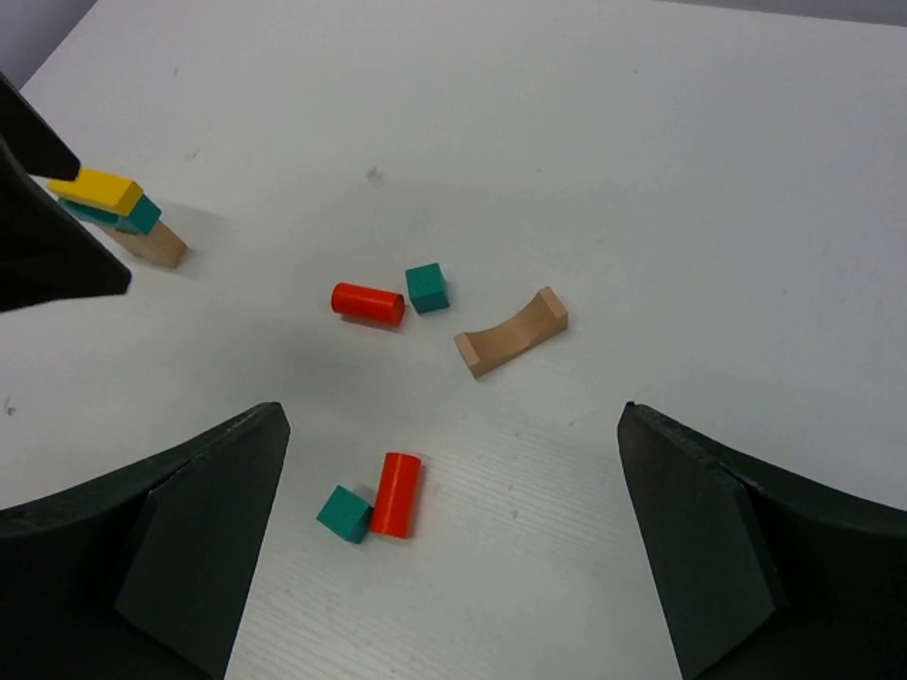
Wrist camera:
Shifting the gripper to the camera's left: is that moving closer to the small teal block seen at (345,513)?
Yes
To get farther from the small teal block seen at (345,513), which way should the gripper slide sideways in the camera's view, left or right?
Right
